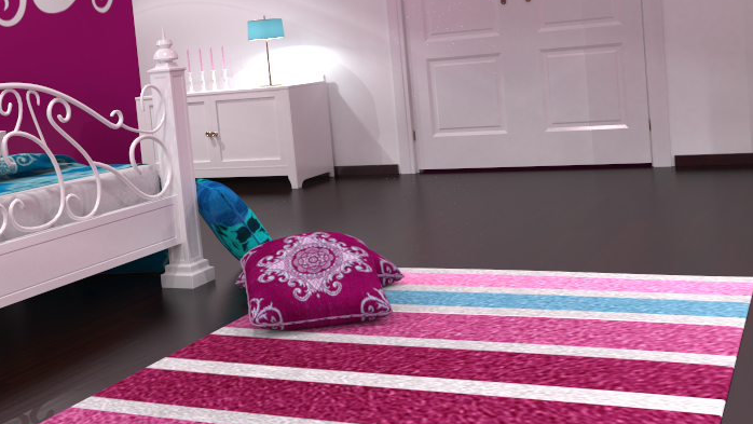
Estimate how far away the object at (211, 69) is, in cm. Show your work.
Endpoints: (201, 50), (201, 92)
Real size ~ 27.4 cm
Size in the image = 92 - 50 = 42 px
Focal length ~ 960 px
Distance from the camera = focal length * real size / size in the image = 960 * 27.4 / 42 = 626.3 cm
